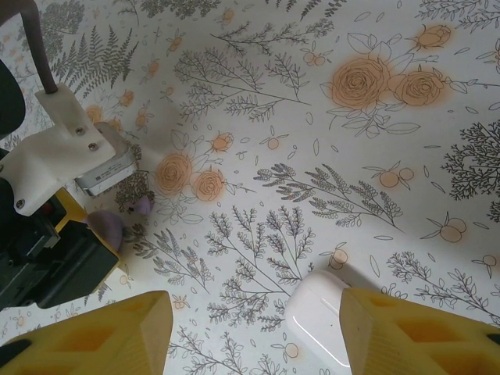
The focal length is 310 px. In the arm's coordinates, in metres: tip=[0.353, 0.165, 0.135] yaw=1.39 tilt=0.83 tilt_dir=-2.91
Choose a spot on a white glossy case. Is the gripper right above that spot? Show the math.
White glossy case: pixel (312, 316)
Going straight down, the gripper lands at: (322, 293)
Offset right in the picture ≈ -0.007 m
Offset up in the picture ≈ -0.013 m
Picture right, in the arm's axes = (cos(yaw), sin(yaw)) = (cos(1.39), sin(1.39)) = (0.180, 0.984)
Picture up, in the arm's axes = (-sin(yaw), cos(yaw)) = (-0.984, 0.180)
Move = offset right × picture right + offset up × picture up = -0.007 × (0.180, 0.984) + (-0.013) × (-0.984, 0.180) = (0.012, -0.009) m
New position = tip + move = (0.353, 0.165) + (0.012, -0.009) = (0.365, 0.156) m
Distance to move = √(0.012² + (-0.009)²) = 0.015 m
Lined up (within 0.02 m)? 0.015 < 0.02, so yes
